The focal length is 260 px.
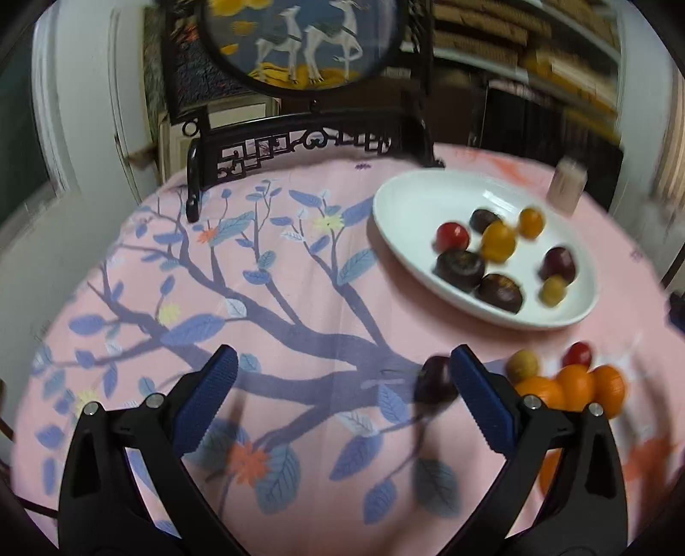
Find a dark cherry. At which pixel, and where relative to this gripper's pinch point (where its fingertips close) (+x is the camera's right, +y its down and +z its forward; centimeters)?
(434, 379), offset (5.1, 2.5, -0.1)

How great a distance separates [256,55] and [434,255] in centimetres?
32.9

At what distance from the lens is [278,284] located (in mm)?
212

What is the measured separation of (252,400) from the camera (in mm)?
141

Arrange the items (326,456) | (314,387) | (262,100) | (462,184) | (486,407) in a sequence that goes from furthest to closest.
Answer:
(262,100) → (462,184) → (314,387) → (326,456) → (486,407)

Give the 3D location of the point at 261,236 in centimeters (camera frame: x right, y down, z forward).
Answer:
(-8.3, -3.5, 25.9)

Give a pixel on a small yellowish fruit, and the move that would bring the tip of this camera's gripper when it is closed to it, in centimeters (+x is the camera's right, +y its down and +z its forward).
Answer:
[522, 366], offset (11.9, 2.8, 0.5)

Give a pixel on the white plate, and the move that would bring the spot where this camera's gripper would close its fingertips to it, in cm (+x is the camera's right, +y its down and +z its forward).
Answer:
(411, 205), offset (7.8, -10.8, 15.3)

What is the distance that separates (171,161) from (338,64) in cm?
113.4

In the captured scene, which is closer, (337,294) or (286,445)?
(286,445)

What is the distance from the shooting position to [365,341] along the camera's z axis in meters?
0.172

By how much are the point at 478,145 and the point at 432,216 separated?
38.29 inches

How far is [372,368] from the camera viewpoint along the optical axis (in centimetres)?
15.8

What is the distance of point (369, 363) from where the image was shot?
0.160 meters

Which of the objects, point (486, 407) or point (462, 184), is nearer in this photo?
point (486, 407)

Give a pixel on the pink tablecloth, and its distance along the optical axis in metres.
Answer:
(265, 300), 0.200 metres

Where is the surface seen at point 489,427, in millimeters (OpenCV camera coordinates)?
(50, 53, 68)

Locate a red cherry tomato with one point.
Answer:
(578, 354)

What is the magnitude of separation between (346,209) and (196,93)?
127.2 centimetres

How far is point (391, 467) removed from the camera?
0.112 metres

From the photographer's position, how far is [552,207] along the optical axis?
1.154 feet

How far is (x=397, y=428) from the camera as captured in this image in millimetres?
130
